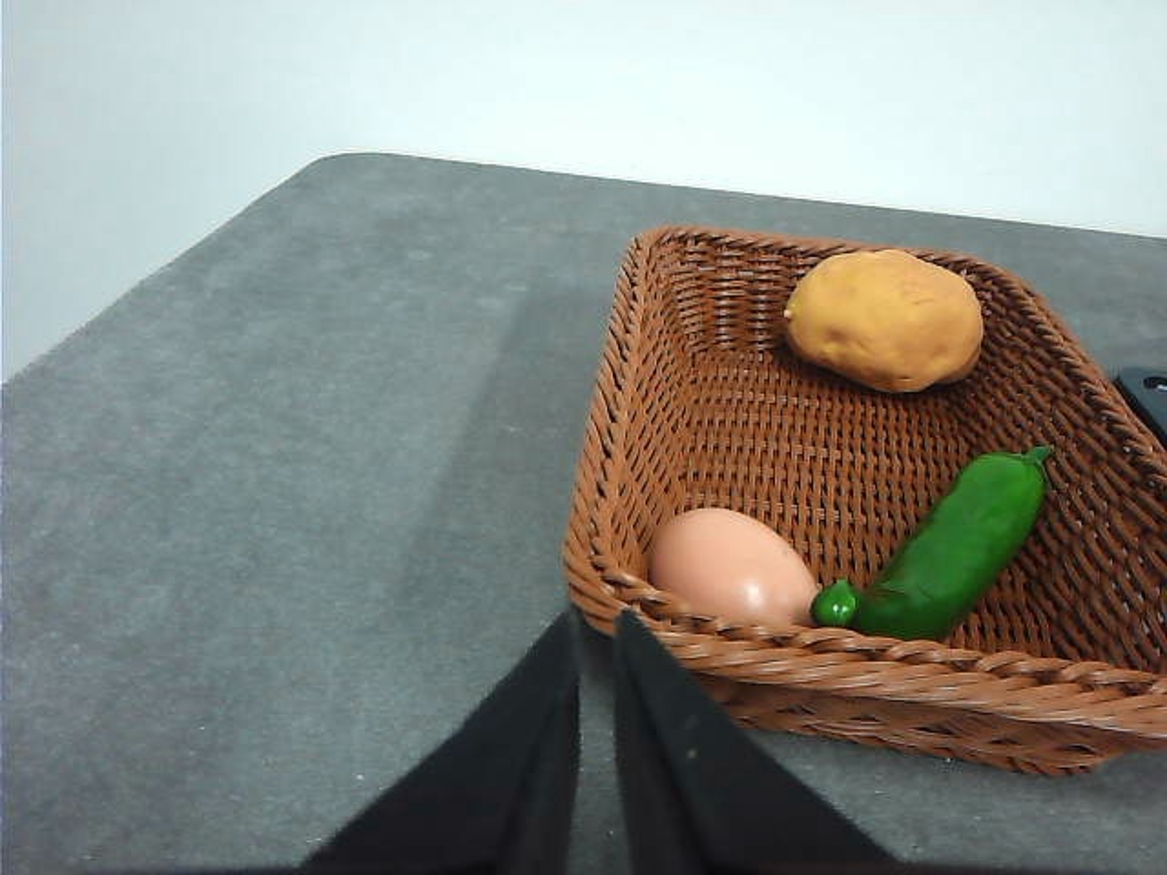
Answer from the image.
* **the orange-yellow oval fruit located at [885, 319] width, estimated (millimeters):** 62
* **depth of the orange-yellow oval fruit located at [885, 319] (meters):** 0.366
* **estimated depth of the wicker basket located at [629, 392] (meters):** 0.298
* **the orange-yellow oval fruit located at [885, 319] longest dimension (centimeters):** 9.2
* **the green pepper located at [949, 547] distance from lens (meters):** 0.268
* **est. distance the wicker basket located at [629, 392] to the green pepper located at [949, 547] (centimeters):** 11.8
